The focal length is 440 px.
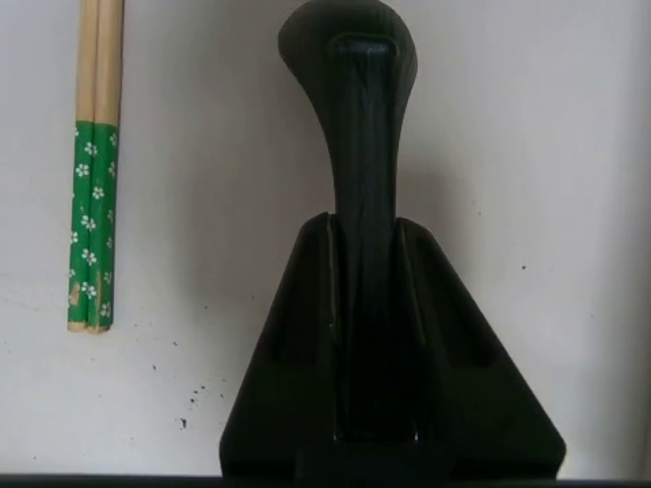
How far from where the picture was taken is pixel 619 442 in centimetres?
17.3

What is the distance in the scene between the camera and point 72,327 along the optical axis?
161mm

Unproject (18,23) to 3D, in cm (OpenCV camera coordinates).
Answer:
(-11.2, -8.1, 16.3)

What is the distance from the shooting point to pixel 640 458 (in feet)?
0.568

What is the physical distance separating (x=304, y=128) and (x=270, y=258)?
51 mm

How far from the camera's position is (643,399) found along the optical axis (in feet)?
0.563

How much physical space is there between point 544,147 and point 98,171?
16.5 centimetres

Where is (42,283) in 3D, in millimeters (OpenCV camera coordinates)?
(-107, 15, 170)

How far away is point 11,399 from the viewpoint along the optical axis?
171 millimetres

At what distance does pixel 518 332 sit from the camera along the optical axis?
0.174 metres

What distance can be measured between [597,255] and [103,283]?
0.615ft

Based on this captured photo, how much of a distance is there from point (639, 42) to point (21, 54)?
23.2cm

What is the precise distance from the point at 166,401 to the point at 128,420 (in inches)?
0.64

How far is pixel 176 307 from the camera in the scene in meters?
0.172

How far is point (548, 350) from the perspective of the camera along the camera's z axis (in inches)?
6.86

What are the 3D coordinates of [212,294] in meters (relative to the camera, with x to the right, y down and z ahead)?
(-0.043, 0.020, 0.173)

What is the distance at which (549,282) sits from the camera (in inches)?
6.80

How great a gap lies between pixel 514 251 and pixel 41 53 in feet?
0.633
